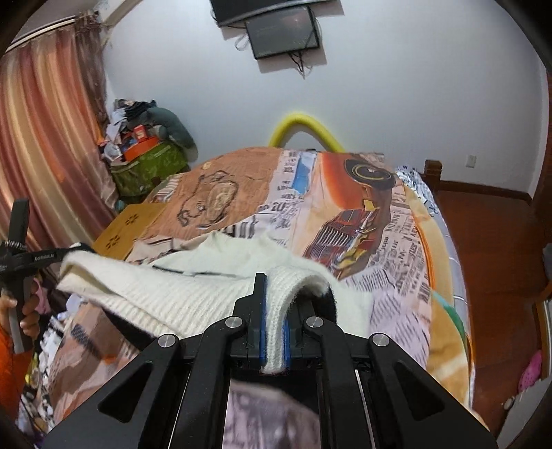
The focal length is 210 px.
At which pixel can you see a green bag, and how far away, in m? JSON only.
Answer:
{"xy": [145, 162], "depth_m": 1.293}

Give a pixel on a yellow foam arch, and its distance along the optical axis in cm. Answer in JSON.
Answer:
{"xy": [298, 117], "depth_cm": 120.9}

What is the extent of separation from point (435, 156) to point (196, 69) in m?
1.762

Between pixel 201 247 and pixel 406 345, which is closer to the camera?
pixel 406 345

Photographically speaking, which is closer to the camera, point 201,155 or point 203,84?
point 203,84

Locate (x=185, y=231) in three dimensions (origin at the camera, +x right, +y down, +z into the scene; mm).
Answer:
(-245, 5, 590)

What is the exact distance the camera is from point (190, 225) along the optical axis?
1.978 ft

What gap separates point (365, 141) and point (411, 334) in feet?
4.292

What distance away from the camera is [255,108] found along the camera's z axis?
1.259 m

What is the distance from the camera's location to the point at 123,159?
1313 mm

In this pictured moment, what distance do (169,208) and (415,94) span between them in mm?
1428

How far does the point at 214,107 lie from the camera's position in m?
1.326

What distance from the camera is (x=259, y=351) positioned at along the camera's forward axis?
6.6cm

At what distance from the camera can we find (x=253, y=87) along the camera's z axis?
116.1cm

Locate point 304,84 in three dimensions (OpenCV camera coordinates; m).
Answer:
(0.212, -0.880, 1.067)

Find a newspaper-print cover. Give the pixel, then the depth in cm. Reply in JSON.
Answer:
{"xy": [380, 225], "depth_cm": 37.9}

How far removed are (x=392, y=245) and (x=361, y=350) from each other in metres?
0.304

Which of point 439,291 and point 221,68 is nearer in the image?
point 439,291

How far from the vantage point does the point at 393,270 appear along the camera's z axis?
0.889 feet

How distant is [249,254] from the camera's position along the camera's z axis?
14.92 inches
